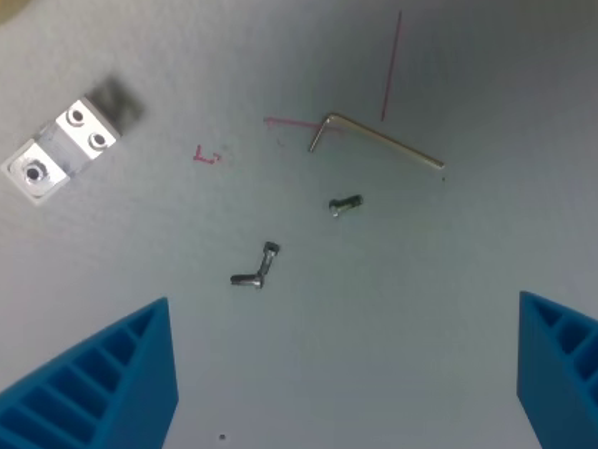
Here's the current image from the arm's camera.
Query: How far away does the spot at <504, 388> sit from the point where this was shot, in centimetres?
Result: ~33.4cm
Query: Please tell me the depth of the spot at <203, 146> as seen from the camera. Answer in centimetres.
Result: ~30.0cm
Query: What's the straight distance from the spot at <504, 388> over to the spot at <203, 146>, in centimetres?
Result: ~14.9cm
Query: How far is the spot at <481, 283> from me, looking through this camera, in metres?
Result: ~0.317m
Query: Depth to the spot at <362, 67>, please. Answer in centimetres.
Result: ~28.7cm
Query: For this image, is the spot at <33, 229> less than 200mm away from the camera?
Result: no
